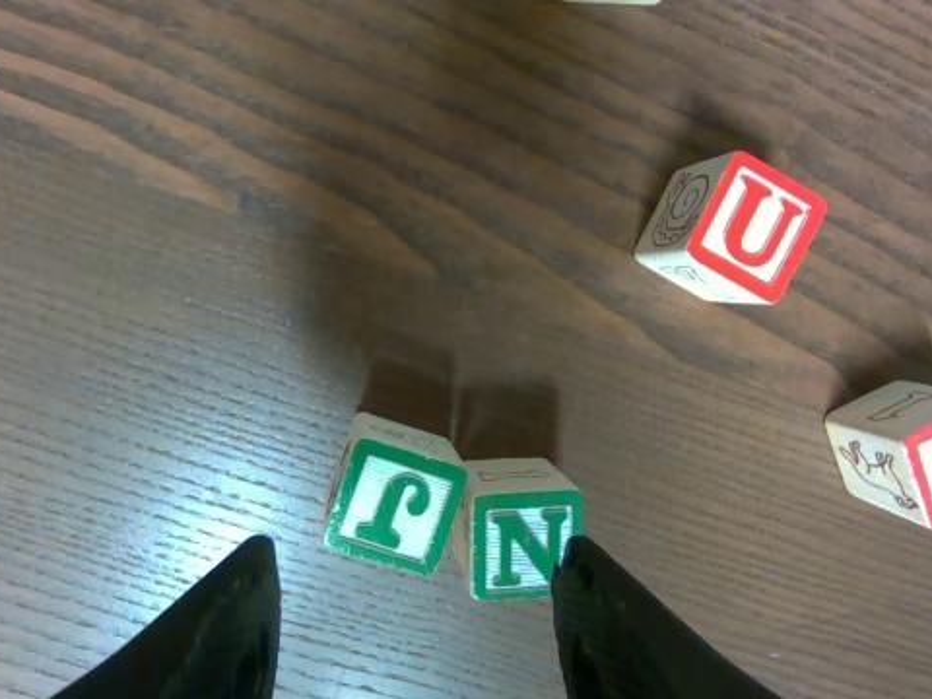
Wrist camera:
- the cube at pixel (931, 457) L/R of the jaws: right
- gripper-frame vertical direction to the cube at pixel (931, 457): down
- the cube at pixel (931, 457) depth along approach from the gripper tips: 72 mm
